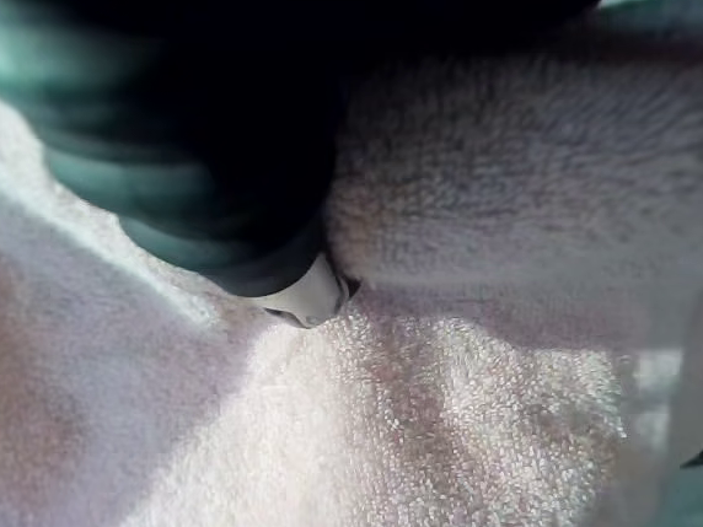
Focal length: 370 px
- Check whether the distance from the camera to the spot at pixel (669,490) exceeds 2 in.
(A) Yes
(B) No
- A
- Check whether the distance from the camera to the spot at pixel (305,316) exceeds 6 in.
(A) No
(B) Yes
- A
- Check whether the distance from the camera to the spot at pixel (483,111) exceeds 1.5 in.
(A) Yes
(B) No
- A
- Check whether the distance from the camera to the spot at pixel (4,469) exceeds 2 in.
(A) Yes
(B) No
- A
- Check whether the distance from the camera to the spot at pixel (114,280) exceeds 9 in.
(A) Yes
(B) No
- B
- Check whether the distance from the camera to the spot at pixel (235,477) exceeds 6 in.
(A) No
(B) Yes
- A
